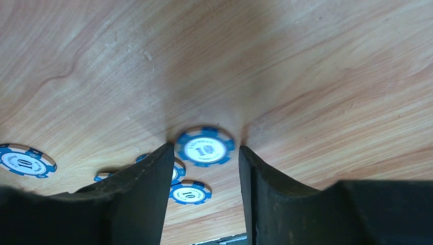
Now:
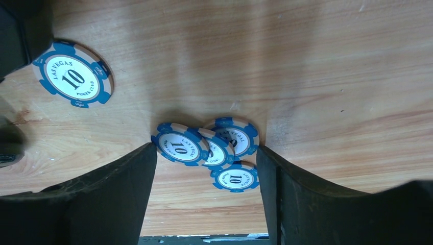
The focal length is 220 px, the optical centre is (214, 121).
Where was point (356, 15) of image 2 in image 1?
[150, 62]
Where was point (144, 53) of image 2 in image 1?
[49, 136]
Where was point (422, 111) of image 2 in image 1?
[289, 101]
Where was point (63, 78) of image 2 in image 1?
[19, 165]
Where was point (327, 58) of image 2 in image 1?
[163, 96]
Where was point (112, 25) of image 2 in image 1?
[18, 127]
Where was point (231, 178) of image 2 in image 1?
[184, 195]
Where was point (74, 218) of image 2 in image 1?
on the gripper
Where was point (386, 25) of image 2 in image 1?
[180, 59]
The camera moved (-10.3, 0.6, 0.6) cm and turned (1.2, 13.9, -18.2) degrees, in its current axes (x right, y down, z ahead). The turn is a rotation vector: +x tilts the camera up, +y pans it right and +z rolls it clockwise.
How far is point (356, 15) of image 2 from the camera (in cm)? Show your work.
Match in image 1: (150, 62)
Lens distortion: small
Corrected for the turn = (150, 62) rotated by (-1.2, -13.9, 18.2) degrees = (112, 34)
Disparity in x = 112 - 356 = -244 px
Pixels from centre = 112 - 214 = -102 px
Depth = (focal length * move right - pixels from centre * move ahead) / disparity = (220 * (-10.3) - (-102) * 0.6) / (-244) = (-2266 - (-61.2)) / (-244) = -2204.8 / (-244) = 9.0 cm
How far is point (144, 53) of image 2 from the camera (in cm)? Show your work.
Match in image 1: (49, 136)
Lens distortion: small
Corrected for the turn = (49, 136) rotated by (-1.2, -13.9, 18.2) degrees = (-50, 69)
Disparity in x = -50 - 144 = -194 px
Pixels from centre = -50 - 214 = -264 px
Depth = (focal length * move right - pixels from centre * move ahead) / disparity = (220 * (-10.3) - (-264) * 0.6) / (-194) = (-2266 - (-158.4)) / (-194) = -2107.6 / (-194) = 10.9 cm
